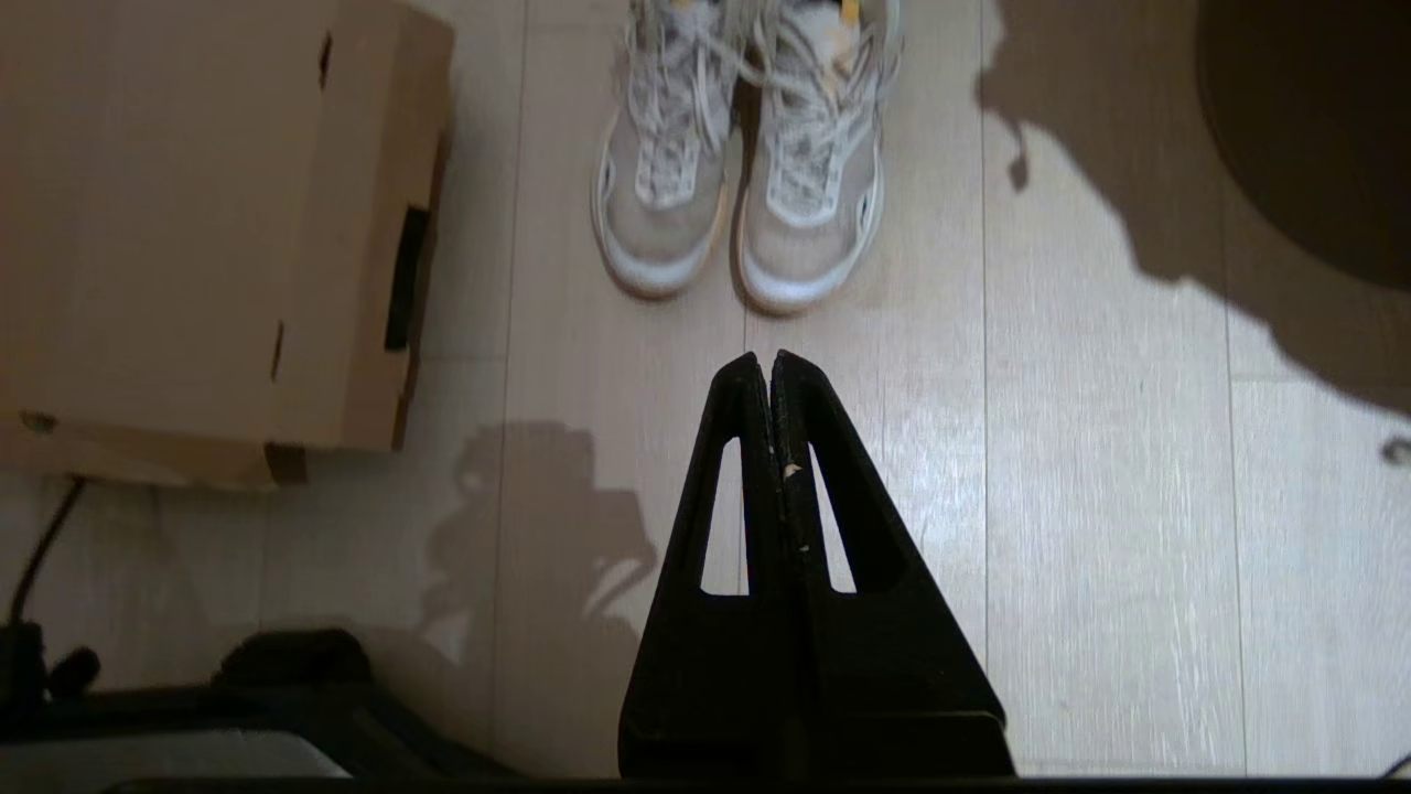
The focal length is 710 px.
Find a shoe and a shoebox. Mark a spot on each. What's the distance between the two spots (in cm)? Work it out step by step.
Shoe: at (830, 40), depth ≈ 51.8 cm
Shoebox: at (223, 125), depth ≈ 50.7 cm
Gap in the image plane ≈ 44.3 cm
Depth gap = 51.8 - 50.7 = 1.1 cm
Straight-line distance = √(gap in the image plane² + depth gap²) = √(44.3² + 1.1²) = 44.3 cm
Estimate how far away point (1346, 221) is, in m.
0.596
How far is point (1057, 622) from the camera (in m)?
0.583
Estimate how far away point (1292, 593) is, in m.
0.578
